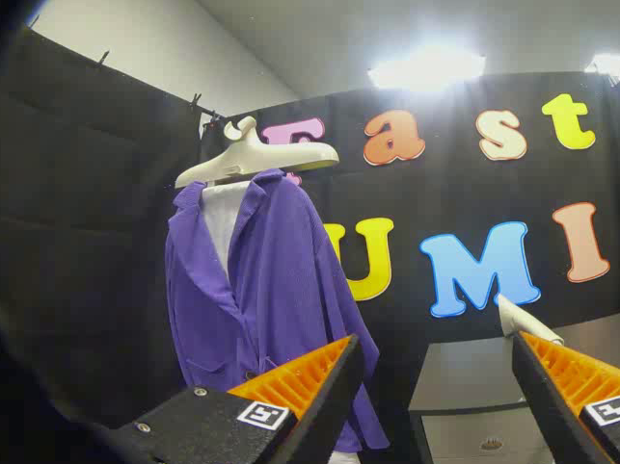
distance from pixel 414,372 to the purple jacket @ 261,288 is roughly six hundred eighty-seven millimetres
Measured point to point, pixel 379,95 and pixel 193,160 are eight hundred eighty-five millimetres apart.
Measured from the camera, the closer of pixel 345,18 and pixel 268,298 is pixel 268,298.
